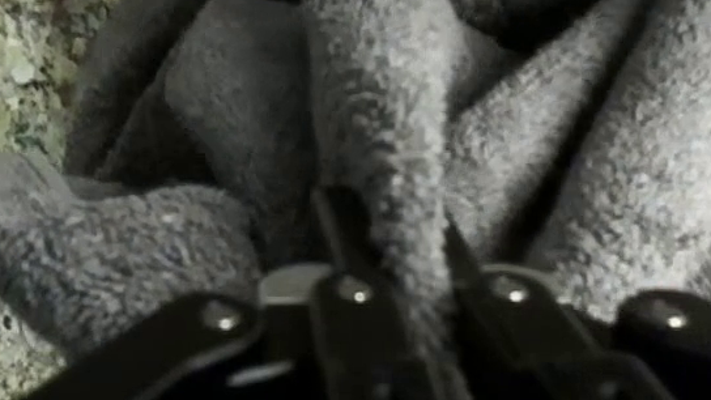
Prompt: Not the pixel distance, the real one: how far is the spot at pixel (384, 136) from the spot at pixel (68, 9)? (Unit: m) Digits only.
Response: 0.230

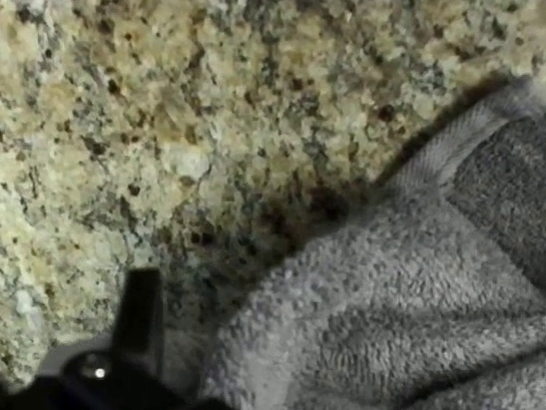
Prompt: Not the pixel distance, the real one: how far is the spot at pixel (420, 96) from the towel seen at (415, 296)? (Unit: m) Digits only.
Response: 0.092

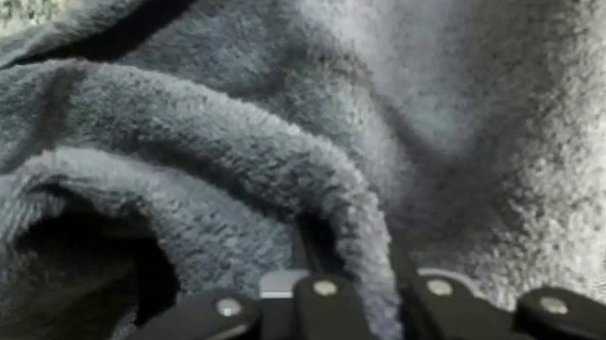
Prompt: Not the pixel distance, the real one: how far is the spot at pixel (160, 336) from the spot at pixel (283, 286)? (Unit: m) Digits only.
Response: 0.029

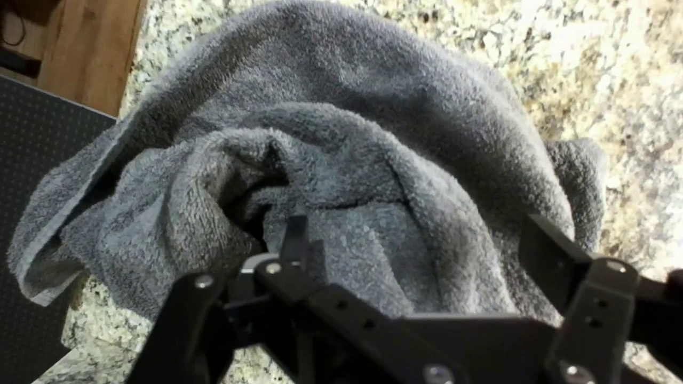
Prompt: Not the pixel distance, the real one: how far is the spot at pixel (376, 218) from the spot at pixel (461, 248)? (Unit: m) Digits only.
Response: 0.041

